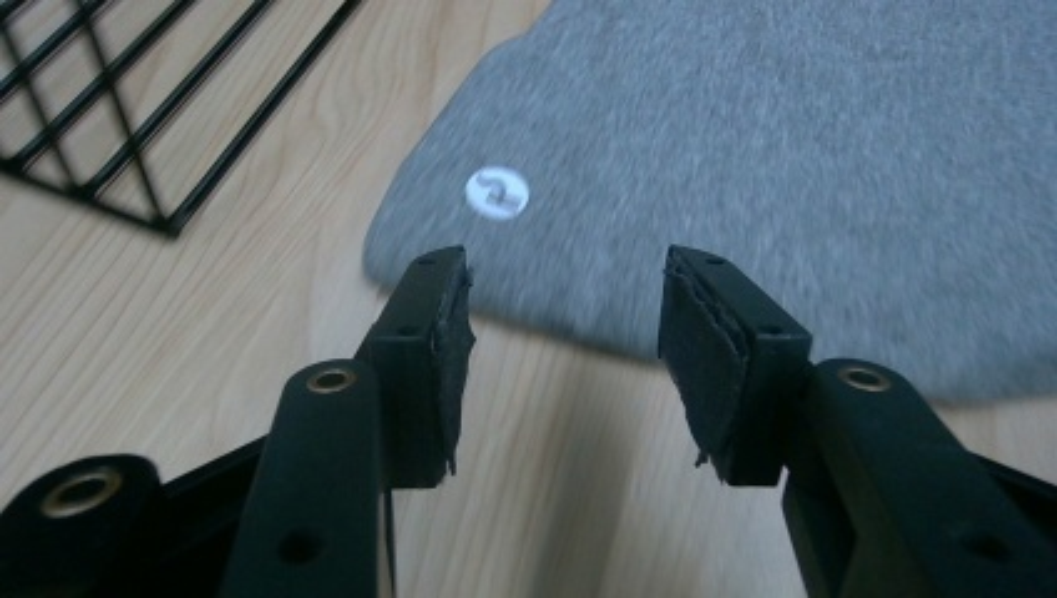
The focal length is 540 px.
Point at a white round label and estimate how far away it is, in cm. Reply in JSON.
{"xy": [497, 188], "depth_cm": 15.9}
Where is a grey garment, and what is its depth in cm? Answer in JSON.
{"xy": [813, 138], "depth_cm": 16.0}
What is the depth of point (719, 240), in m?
0.147
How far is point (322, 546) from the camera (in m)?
0.048
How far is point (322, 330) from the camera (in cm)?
14.1
